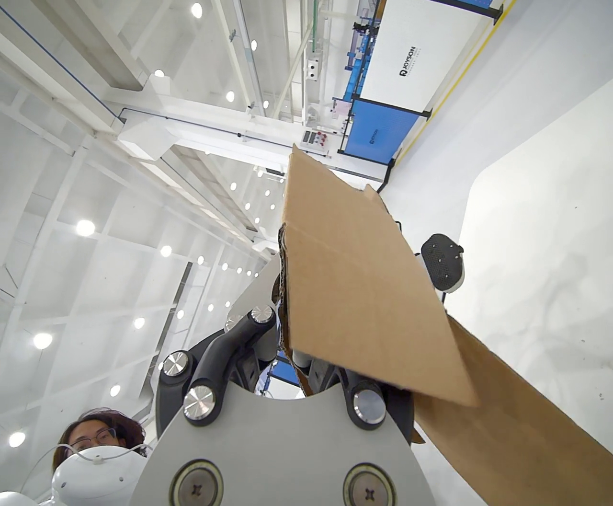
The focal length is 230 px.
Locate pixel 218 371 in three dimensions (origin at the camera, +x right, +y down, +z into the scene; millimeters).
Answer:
(-23, 37, 68)

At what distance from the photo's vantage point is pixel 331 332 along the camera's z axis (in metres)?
0.069

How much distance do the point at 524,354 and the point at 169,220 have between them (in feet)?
16.385

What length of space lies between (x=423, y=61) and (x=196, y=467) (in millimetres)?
3623

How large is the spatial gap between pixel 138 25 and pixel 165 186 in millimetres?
2285

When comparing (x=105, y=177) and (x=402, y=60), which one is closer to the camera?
(x=402, y=60)

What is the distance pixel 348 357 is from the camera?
66 mm

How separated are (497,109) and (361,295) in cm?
245.0

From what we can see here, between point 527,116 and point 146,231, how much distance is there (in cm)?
492.3

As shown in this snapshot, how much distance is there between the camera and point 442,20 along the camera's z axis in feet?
6.738

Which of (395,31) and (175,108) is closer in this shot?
(395,31)

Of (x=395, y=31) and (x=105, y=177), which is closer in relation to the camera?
(x=395, y=31)

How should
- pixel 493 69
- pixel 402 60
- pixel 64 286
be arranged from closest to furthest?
pixel 493 69
pixel 402 60
pixel 64 286

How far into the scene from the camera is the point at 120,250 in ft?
11.829

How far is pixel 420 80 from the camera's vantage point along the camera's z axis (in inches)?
105.51

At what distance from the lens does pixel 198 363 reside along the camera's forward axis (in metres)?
0.078

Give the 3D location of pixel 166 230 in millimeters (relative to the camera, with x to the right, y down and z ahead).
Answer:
(-2482, -332, 4402)

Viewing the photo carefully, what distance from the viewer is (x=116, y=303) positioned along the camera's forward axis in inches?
147.46

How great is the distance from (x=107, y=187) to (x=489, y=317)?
4257 mm

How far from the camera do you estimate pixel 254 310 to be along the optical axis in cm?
8.7

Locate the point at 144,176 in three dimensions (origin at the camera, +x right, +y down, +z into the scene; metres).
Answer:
(-2.456, -1.169, 3.693)

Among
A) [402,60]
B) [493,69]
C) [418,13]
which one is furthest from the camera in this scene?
[402,60]

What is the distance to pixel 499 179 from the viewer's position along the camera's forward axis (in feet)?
1.550
